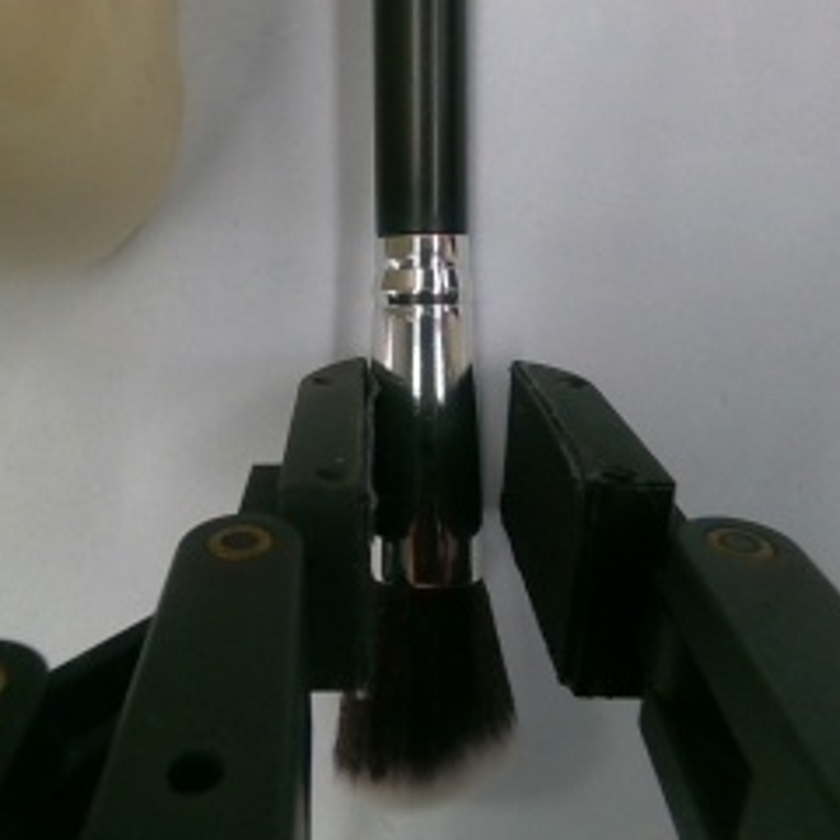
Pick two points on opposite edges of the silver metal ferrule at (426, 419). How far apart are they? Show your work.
True size: about 4.2 cm
Opposite edges: (423, 235), (429, 585)
Apparent size = sqrt((429 - 423)^2 + (585 - 235)^2) = 350 px
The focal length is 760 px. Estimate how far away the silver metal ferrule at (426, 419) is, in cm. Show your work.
Distance = focal length * true size / apparent size = 760 * 4.2 / 350 = 9.1 cm
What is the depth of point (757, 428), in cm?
10.7
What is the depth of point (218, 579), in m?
0.06
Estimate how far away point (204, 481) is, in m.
0.12
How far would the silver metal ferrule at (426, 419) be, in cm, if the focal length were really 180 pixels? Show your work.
Distance = focal length * true size / apparent size = 180 * 4.2 / 350 = 2.2 cm
